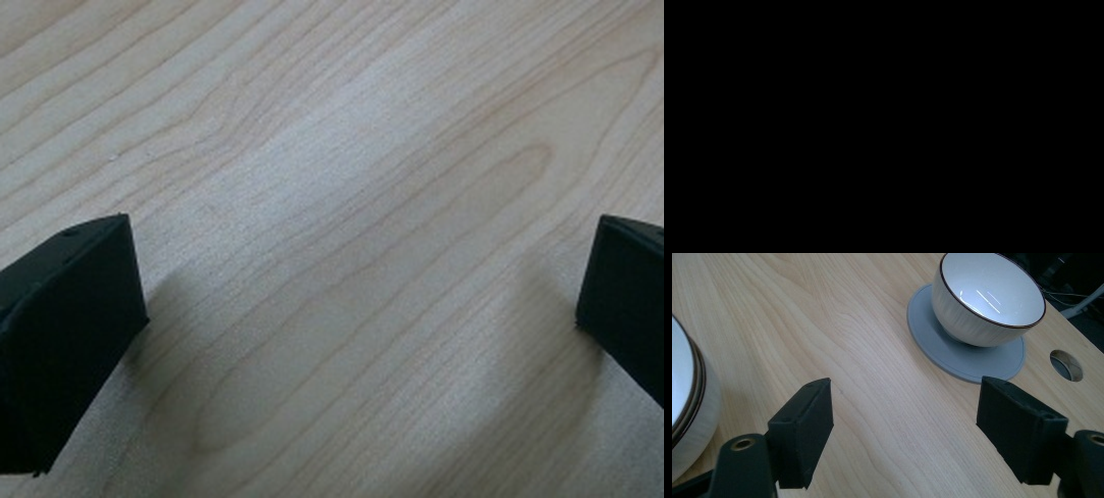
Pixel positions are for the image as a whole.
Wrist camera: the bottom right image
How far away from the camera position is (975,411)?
0.23 meters

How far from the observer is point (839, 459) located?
0.18 metres

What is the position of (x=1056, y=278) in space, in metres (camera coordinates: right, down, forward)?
(1.410, -0.811, 1.833)

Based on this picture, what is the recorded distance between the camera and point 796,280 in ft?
0.84

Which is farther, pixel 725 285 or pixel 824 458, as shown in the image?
pixel 725 285

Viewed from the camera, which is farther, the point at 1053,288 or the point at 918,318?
the point at 1053,288

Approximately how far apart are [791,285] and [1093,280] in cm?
236.6

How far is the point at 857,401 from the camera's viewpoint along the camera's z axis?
0.667 feet

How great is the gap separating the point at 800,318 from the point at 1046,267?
7.456 ft

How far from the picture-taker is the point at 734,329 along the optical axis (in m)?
0.21

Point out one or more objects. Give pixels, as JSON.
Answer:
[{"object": "bowl", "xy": [989, 296]}]

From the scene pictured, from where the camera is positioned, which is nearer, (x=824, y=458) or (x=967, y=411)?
(x=824, y=458)

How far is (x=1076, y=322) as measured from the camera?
5.264 feet

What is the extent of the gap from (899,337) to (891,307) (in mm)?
45

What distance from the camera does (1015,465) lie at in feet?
0.25

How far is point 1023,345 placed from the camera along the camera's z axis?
290 mm

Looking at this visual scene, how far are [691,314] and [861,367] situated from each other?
16.5 centimetres

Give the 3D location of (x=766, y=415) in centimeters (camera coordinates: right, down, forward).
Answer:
(-9.9, 3.3, 17.9)
